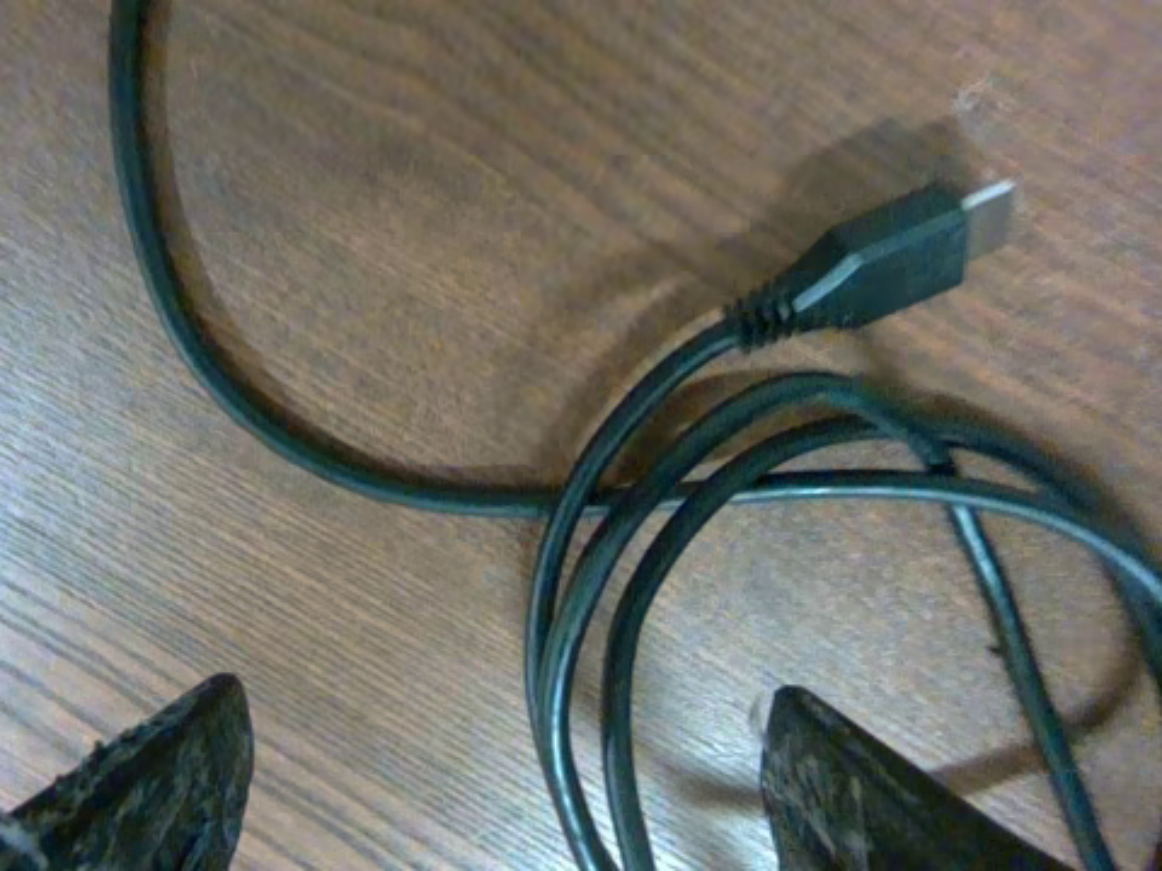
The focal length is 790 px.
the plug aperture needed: 2 centimetres
